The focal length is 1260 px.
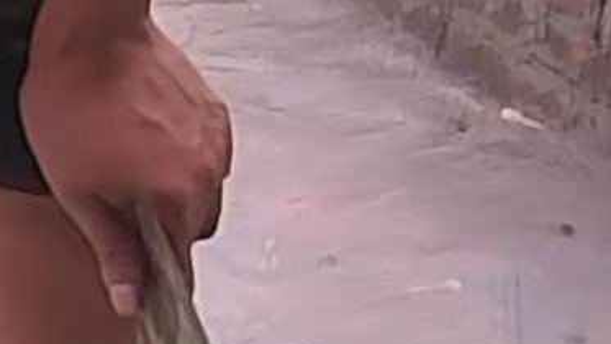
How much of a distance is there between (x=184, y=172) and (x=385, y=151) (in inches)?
34.56

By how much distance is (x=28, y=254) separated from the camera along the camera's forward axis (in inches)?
26.62

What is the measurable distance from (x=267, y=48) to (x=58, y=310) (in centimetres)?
90.1

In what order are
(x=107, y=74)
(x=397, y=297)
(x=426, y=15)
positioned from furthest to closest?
(x=426, y=15) → (x=397, y=297) → (x=107, y=74)

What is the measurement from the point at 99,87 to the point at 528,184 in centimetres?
90.3

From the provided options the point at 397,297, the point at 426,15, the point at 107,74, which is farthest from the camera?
the point at 426,15

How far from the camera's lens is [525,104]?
4.860 ft

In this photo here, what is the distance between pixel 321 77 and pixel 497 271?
1.240 ft

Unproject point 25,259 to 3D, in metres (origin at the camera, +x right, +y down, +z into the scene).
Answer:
(-0.144, 0.046, 0.678)

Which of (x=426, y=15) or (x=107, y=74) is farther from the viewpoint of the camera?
(x=426, y=15)

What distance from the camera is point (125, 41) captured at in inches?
22.16

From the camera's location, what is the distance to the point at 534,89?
146.2 cm

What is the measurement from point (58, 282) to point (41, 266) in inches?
0.48

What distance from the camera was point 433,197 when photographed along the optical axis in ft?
4.496

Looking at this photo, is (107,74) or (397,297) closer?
(107,74)

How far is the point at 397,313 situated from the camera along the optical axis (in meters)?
1.224

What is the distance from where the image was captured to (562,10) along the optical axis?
1.401 meters

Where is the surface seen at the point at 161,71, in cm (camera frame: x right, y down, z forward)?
(-6.4, -4.6, 58.4)

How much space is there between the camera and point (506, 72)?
1.497m

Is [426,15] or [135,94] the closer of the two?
[135,94]

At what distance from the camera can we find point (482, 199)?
1375 mm

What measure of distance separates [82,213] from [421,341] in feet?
2.202

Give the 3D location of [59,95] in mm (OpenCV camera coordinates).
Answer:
(-104, -33, 558)
